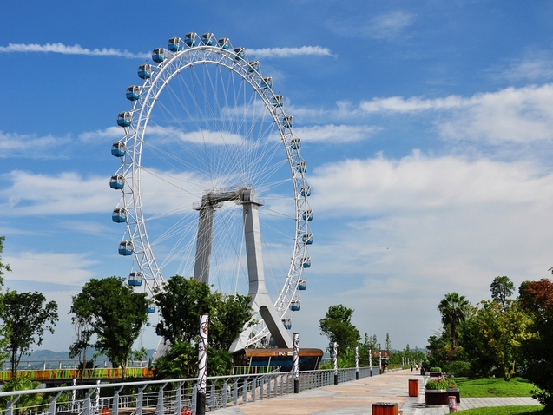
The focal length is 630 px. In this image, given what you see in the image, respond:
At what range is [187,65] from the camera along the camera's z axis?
4823 centimetres

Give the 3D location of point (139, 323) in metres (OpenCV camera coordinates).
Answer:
(-12.44, 10.52, 57.52)

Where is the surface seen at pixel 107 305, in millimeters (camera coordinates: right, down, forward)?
(-14854, 8572, 55692)

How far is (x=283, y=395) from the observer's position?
31.0 metres

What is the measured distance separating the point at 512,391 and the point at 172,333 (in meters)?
26.4

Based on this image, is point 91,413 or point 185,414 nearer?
point 91,413

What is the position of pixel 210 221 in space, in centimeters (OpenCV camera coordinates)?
(-566, 123, 5427)

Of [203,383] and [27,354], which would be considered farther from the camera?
[27,354]

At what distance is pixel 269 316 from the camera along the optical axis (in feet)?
207

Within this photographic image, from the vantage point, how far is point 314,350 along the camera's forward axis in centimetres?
6794

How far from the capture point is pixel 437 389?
22864 millimetres

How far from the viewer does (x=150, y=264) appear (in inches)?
1775

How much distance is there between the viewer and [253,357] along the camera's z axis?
196ft

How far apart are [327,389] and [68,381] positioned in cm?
3314

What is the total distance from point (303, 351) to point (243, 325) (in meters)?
20.0

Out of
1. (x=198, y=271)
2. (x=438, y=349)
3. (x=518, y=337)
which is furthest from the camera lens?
(x=438, y=349)

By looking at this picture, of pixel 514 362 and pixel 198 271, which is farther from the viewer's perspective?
pixel 198 271

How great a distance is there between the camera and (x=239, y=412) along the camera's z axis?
21.2m

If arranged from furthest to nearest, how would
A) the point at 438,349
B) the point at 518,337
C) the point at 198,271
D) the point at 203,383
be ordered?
the point at 438,349 > the point at 198,271 > the point at 518,337 > the point at 203,383

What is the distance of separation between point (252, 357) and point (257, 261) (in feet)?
29.4

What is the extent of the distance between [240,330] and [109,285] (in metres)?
15.1

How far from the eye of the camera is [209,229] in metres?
54.7

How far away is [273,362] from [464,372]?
2102cm
